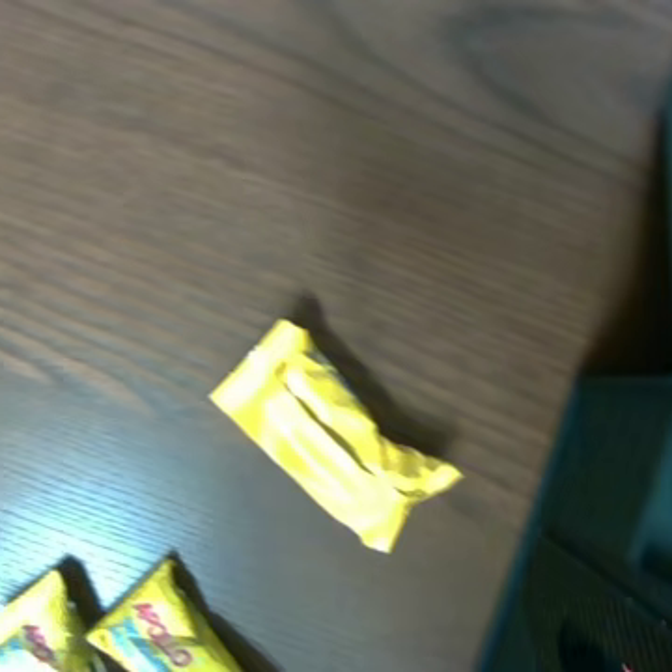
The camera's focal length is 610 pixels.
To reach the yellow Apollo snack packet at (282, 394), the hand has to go right.
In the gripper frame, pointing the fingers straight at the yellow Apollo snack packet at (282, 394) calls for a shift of 1 inch to the right and 3 inches down.
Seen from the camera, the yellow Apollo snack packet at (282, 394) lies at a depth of 11 inches.
